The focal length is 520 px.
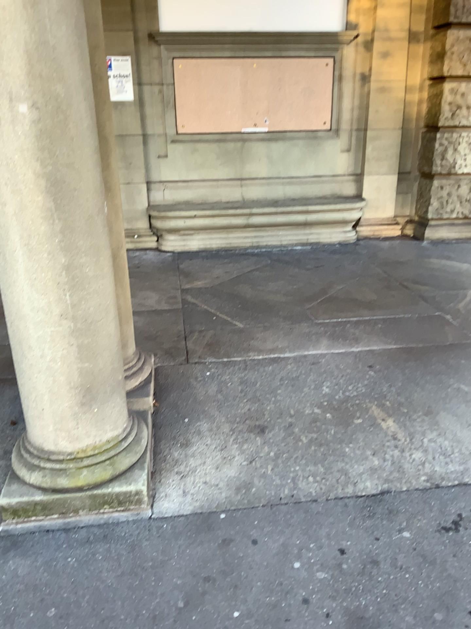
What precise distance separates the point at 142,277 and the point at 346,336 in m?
2.12

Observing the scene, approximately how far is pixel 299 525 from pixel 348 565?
239mm

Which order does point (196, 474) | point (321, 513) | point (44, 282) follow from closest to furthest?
point (44, 282), point (321, 513), point (196, 474)

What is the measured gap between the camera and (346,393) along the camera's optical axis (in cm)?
288

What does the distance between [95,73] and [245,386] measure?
1.82 m

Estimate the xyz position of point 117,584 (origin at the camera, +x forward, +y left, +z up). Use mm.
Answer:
(1773, 400, -947)

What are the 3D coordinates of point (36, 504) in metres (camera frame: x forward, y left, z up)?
(2.06, 0.79, -0.78)

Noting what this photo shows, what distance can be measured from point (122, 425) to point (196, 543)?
0.55m

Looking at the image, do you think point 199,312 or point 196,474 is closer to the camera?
point 196,474

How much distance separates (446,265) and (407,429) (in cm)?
287

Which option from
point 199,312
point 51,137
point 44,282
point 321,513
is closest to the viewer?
point 51,137

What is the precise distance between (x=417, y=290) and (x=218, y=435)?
2.54 metres

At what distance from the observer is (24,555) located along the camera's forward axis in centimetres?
190

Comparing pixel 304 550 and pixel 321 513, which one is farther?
pixel 321 513

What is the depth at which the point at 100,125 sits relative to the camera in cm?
178

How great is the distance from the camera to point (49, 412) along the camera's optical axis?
1997 millimetres

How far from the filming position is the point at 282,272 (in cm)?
492

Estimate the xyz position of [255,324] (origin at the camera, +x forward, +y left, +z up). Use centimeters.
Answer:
(378, -15, -12)

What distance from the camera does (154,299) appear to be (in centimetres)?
428

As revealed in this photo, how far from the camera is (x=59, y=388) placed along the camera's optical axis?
1.96m

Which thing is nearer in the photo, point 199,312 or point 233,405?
point 233,405

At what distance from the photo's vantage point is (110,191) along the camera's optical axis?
1892mm

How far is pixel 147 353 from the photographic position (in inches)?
131
